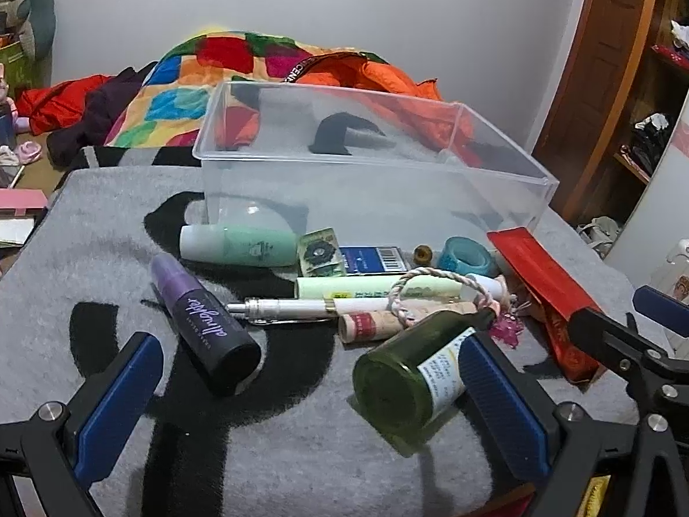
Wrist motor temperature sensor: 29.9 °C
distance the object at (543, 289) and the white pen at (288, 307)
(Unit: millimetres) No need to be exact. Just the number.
164
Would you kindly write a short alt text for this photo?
Assorted small items, including bottles, tubes and a red packet, lie on a grey and black blanket in front of a clear plastic bin.
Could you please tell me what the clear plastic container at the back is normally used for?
It is normally used for storing and organising small items.
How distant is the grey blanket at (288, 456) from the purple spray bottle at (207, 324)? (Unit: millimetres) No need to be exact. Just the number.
67
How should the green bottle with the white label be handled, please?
Grip it gently but securely around its body, as it may be breakable and its smooth surface could slip.
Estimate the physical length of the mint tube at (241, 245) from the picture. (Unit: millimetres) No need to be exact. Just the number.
72
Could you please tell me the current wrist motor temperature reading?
The wrist motor temperature reading is 29.9 °C.
